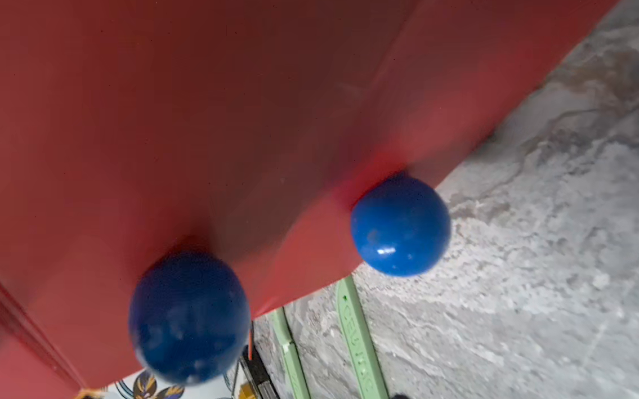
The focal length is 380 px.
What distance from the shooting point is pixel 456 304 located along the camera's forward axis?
173 mm

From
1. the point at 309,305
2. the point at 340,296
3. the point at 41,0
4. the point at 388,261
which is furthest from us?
the point at 309,305

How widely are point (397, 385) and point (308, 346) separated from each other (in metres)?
0.097

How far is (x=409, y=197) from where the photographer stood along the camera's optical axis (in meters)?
0.116

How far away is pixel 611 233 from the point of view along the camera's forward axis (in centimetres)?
12.4

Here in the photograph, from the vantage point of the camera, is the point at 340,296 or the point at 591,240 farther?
the point at 340,296

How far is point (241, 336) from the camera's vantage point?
0.283ft

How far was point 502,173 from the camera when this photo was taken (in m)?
0.144

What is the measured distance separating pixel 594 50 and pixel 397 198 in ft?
0.201

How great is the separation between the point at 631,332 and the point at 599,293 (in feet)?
0.038

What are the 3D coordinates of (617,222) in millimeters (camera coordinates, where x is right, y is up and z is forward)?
(80, -6, 122)

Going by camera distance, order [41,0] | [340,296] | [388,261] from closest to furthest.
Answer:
[41,0]
[388,261]
[340,296]

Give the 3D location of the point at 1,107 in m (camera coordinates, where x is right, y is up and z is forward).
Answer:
(-0.036, 0.010, 0.037)

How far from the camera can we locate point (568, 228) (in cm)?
13.2

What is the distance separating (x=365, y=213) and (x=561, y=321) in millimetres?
76

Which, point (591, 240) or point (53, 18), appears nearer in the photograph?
point (53, 18)

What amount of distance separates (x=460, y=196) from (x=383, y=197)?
0.182ft

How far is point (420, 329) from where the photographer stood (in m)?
0.195

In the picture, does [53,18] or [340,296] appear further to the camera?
[340,296]

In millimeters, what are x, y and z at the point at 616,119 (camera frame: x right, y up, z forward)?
(76, 19, 117)

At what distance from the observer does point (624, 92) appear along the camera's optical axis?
0.114 m

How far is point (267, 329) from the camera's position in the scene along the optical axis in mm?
369
